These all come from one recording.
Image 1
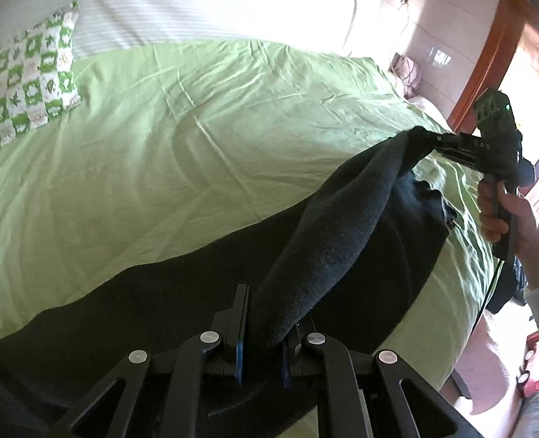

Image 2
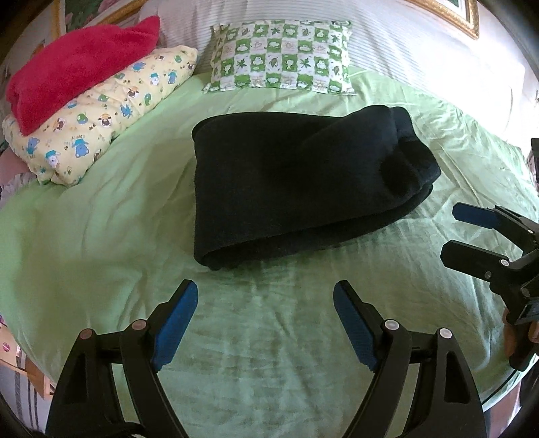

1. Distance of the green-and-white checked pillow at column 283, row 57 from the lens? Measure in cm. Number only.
34.1
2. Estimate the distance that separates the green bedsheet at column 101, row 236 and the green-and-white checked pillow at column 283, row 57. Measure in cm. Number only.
46.6
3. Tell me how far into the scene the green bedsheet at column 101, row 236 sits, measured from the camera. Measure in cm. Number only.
16.6
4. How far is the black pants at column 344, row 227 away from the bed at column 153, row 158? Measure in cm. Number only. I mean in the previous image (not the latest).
23.0
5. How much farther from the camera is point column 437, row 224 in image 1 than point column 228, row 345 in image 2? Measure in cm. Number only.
11.3
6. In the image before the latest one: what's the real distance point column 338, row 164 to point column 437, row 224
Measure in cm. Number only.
14.3
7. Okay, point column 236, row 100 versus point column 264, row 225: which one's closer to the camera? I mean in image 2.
point column 264, row 225
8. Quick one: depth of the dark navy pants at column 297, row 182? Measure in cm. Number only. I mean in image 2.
14.3
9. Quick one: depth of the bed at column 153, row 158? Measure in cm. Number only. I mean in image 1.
24.5
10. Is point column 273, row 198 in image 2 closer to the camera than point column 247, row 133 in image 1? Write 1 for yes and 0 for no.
1
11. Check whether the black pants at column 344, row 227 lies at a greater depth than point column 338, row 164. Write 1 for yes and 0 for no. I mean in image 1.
0
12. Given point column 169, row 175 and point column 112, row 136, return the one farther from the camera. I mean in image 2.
point column 112, row 136
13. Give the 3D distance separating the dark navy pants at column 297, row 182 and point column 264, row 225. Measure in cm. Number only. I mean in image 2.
4.2
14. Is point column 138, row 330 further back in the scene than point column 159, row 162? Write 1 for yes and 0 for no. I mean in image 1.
0
